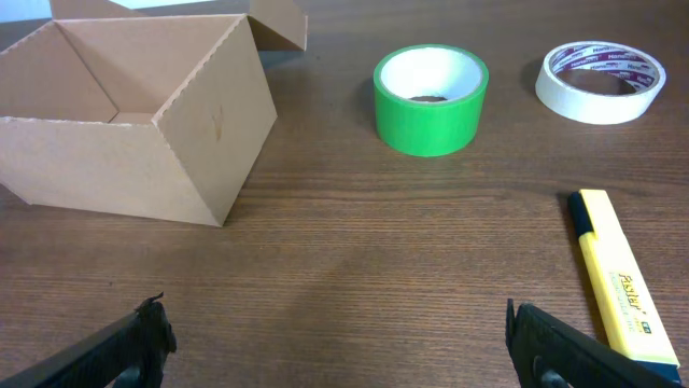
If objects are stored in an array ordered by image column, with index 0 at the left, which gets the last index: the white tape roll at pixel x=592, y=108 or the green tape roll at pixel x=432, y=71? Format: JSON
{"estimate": "the white tape roll"}

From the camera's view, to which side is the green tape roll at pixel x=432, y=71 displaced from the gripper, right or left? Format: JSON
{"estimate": "right"}

